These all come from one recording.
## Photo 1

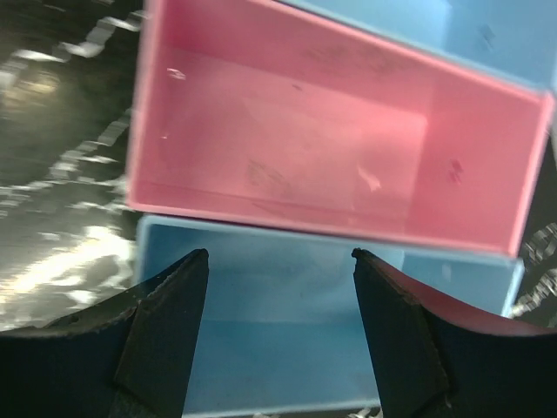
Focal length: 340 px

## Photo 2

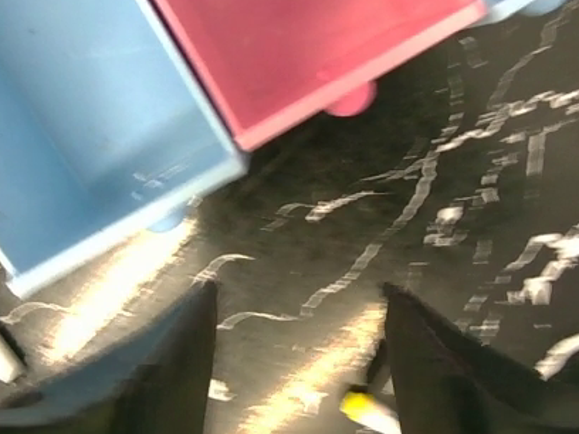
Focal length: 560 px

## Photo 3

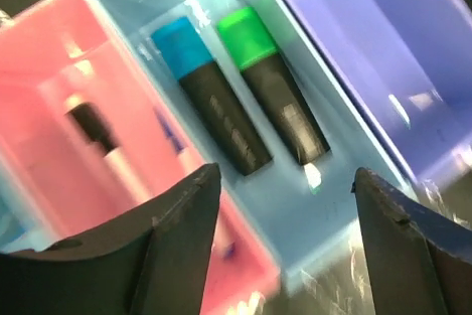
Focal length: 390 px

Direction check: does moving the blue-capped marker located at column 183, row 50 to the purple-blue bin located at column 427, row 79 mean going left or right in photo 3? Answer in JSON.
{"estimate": "right"}
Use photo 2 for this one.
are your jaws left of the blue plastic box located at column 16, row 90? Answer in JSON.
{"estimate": false}
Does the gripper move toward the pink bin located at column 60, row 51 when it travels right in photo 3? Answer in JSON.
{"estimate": false}
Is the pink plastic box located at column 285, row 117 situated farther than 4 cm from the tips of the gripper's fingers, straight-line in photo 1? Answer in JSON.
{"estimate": true}
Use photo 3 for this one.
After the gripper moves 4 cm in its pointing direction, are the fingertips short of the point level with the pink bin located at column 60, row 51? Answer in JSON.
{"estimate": true}
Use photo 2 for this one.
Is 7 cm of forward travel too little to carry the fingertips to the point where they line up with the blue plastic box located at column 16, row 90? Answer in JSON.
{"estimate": true}
